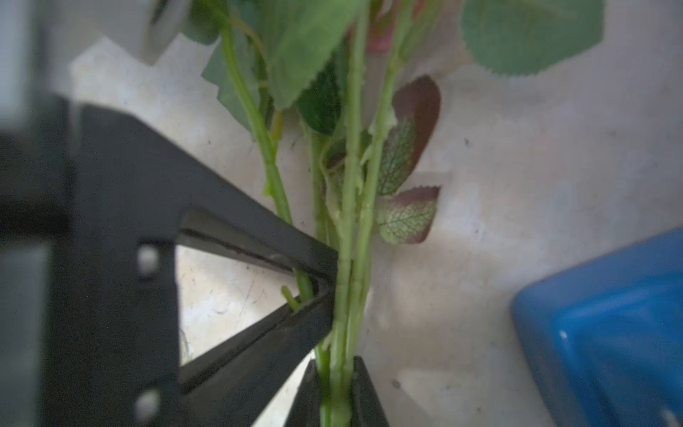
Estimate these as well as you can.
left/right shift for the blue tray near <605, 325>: 6.0cm to the right
